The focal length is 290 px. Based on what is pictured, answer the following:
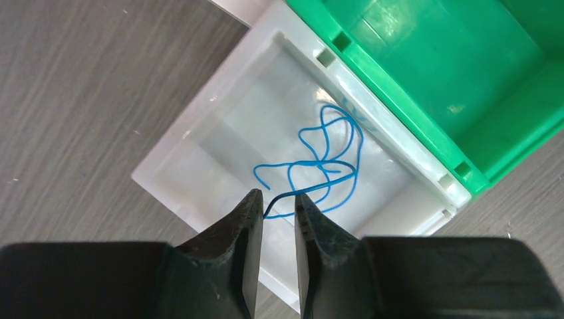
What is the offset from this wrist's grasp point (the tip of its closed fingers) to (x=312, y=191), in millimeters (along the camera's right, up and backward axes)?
(27, -6, -85)

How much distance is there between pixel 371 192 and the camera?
0.763 feet

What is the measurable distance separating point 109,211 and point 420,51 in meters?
0.28

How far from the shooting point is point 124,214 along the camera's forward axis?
0.25 meters

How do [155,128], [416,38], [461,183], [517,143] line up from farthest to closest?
[155,128] > [416,38] > [517,143] > [461,183]

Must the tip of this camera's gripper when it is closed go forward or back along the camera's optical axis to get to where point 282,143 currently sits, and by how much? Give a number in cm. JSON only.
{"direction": "forward", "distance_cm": 7.5}

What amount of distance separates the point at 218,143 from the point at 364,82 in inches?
5.03

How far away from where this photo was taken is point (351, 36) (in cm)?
13.2

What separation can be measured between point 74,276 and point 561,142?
0.992 feet

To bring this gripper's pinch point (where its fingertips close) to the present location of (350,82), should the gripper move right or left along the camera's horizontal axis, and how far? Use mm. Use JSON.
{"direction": "right", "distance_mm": 36}

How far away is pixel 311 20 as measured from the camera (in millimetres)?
131

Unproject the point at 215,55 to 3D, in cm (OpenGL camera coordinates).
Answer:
(-4.8, 7.8, -21.0)

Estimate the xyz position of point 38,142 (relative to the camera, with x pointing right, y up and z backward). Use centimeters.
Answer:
(-20.1, 1.6, -23.5)

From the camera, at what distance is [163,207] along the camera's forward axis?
0.25 meters

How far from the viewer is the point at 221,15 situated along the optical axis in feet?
0.67

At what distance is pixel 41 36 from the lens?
8.34 inches

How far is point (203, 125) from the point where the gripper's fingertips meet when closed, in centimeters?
5.4

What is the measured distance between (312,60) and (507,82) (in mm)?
164

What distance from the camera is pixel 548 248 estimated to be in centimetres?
24.3

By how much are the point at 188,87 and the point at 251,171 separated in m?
0.08

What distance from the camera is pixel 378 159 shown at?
224 millimetres

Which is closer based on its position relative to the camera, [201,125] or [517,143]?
[201,125]

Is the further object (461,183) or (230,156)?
(230,156)

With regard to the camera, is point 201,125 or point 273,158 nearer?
point 201,125

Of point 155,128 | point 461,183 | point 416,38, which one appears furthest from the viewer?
point 155,128

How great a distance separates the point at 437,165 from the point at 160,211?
0.21 m

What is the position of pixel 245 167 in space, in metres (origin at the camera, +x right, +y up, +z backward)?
(-0.029, -0.005, -0.231)
